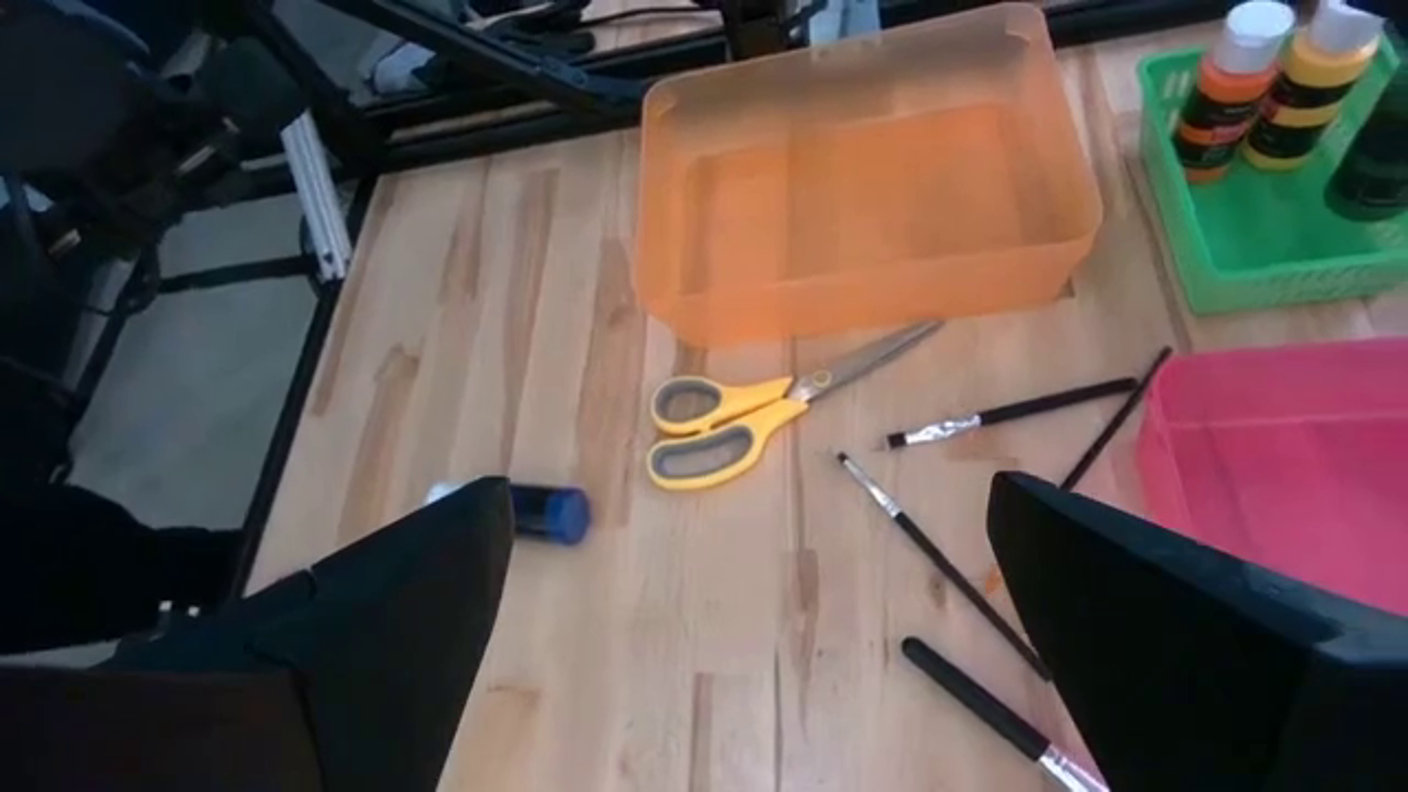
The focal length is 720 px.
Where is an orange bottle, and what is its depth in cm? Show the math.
Position in the image: (1239, 62)
Edges: (1199, 73), (1260, 104)
Size in the image = sqrt((1260 - 1199)^2 + (104 - 73)^2) = 68 px
Real size: about 3.5 cm
Distance from the camera = focal length * real size / size in the image = 720 * 3.5 / 68 = 37.1 cm
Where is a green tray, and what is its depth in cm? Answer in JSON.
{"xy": [1248, 212], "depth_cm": 40.5}
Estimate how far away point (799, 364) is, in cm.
44.3
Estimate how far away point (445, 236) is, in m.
0.585
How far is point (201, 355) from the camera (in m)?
1.784
